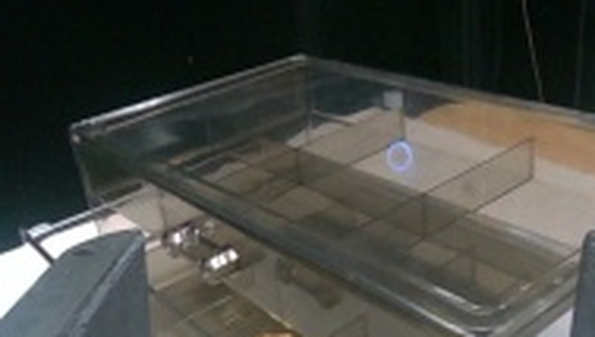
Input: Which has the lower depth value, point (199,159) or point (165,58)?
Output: point (199,159)
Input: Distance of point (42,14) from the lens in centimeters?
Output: 110.6
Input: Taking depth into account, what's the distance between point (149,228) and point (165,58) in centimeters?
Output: 100.9
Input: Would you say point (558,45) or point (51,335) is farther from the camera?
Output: point (558,45)
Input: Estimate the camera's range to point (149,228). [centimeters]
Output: 27.1
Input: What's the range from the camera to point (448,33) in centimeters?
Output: 152.7
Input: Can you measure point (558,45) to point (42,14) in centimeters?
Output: 102.2
